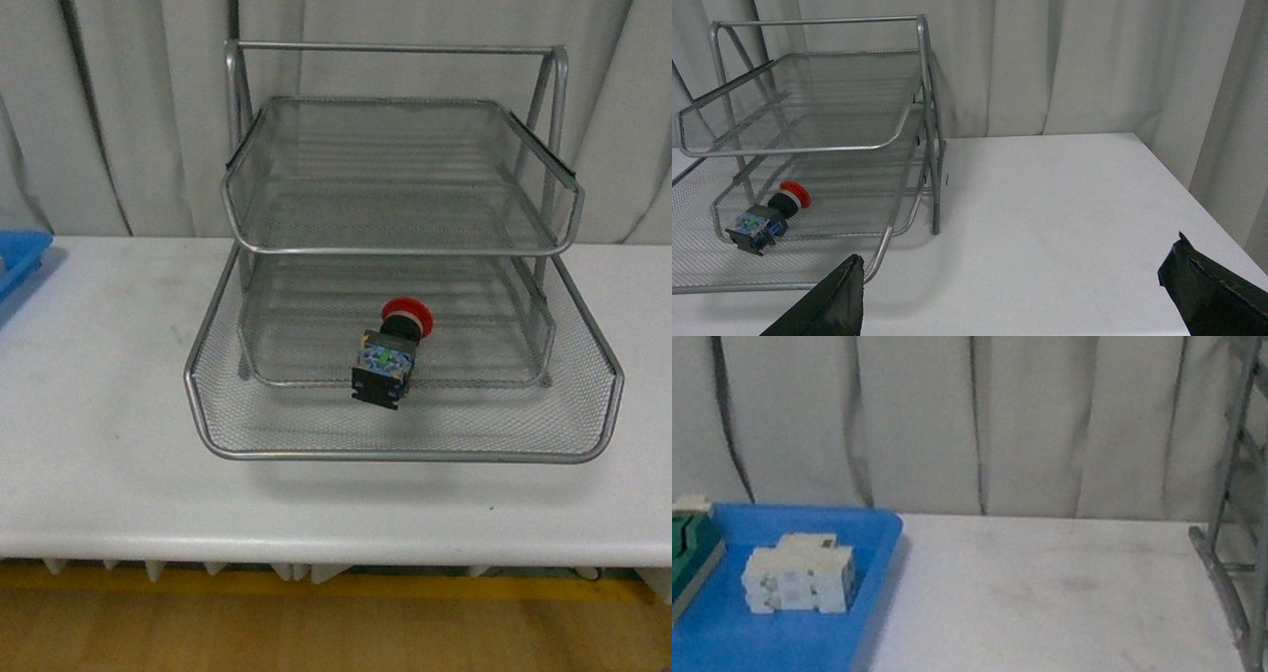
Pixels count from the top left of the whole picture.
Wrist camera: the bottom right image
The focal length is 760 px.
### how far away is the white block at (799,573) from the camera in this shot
58.4 centimetres

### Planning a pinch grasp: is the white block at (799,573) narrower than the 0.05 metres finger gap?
No

